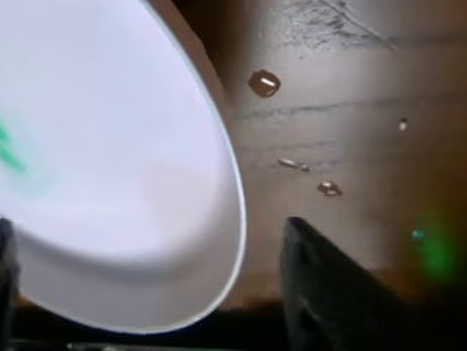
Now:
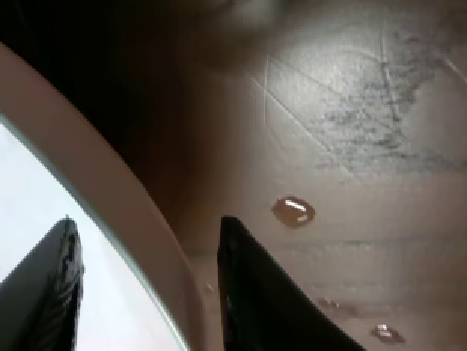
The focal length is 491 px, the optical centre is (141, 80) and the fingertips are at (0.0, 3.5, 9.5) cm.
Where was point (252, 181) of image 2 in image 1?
[236, 58]
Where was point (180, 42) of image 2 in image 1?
out of view
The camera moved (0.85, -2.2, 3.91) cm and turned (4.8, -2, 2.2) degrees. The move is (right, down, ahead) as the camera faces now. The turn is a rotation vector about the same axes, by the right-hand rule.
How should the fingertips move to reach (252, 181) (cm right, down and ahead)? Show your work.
In image 1: (236, 58)
Lens distortion: small
With the camera's turn undone = (236, 58) rotated by (-4.8, 2, -2.2) degrees = (254, 95)
Shift in y = 95 - 181 = -86 px
Pixels from centre = 95 - 80 = 15 px
Depth = (focal length * move down - pixels from centre * move ahead) / shift = (491 * (-2.2) - 15 * 3.91) / (-86) = (-1080.2 - 58.65) / (-86) = -1138.85 / (-86) = 13.2 cm
Right of the camera = (x - centre x) * depth / focal length = (252 - 141) * 13.2 / 491 = 3.0 cm
Down from the camera = (y - centre y) * depth / focal length = (181 - 80) * 13.2 / 491 = 2.7 cm
From the fingertips = (right, down, depth) - fingertips = (3.0, 2.7, 13.2) - (0.0, 3.5, 9.5) = (3.0, -0.8, 3.7) cm
Between the fingers? no
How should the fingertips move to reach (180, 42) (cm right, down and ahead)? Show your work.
In image 1: out of view, so can't triangulate
Estimated depth ≈ 11.5 cm
Right of the camera = (x - centre x) * depth / focal length = (180 - 141) * 11.5 / 491 = 0.9 cm
Down from the camera = (y - centre y) * depth / focal length = (42 - 80) * 11.5 / 491 = -0.9 cm
From the fingertips = (right, down, depth) - fingertips = (0.9, -0.9, 11.5) - (0.0, 3.5, 9.5) = (0.9, -4.4, 2.0) cm
Between the fingers? no
